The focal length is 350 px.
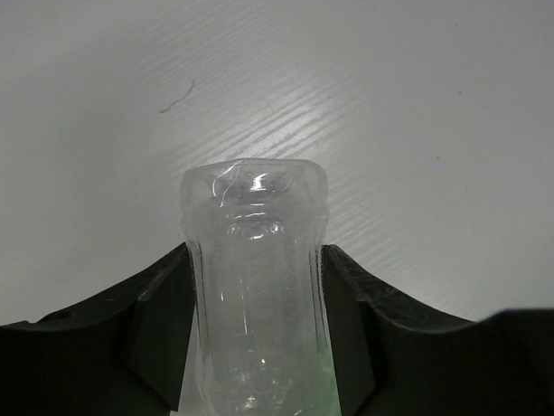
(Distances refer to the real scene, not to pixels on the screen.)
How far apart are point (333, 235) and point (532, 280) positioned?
4.23 inches

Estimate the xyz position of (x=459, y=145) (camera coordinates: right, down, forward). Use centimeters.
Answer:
(9.6, -3.3, 18.6)

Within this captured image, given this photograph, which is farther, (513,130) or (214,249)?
(513,130)

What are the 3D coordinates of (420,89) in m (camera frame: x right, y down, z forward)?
(0.076, -0.063, 0.187)

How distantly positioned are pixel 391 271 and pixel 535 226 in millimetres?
81

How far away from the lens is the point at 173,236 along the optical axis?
175 millimetres

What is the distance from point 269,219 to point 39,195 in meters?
0.116

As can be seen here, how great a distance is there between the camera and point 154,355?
0.304 ft

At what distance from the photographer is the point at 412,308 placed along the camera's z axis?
79 mm

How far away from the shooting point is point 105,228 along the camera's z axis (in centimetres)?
17.4

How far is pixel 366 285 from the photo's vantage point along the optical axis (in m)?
0.096

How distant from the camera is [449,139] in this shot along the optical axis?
0.185 m

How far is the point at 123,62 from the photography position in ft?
0.591

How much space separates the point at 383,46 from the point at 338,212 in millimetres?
92

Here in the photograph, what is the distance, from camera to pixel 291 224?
6.70 inches

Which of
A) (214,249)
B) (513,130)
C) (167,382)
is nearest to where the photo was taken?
(167,382)

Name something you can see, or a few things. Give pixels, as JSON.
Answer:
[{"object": "clear bottle", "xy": [254, 225]}]
